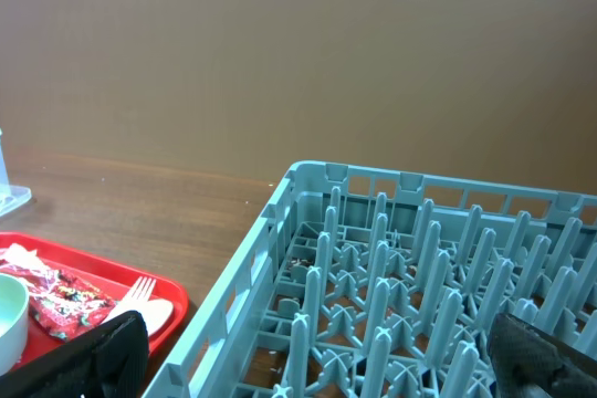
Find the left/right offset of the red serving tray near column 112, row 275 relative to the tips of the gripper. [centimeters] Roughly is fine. left by 22
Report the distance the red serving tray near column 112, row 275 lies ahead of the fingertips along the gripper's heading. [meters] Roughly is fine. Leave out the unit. 0.23
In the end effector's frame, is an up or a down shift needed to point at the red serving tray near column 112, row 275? down
